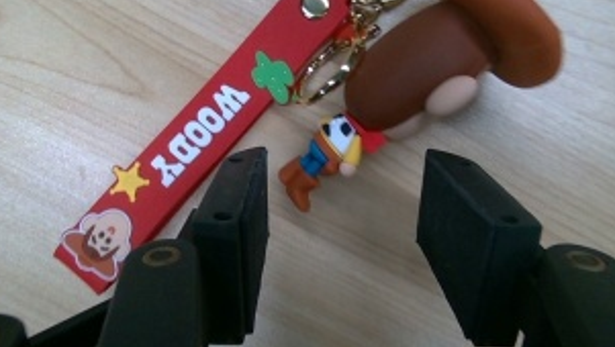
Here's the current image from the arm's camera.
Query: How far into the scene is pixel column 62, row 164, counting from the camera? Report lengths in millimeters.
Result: 128 mm
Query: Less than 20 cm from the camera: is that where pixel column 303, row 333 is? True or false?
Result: True
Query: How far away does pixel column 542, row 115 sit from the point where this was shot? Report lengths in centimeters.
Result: 12.3 cm
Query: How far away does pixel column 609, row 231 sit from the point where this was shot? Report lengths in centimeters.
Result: 12.4 cm
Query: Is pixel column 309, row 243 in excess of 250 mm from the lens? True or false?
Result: False
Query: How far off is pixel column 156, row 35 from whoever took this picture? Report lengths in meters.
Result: 0.126 m
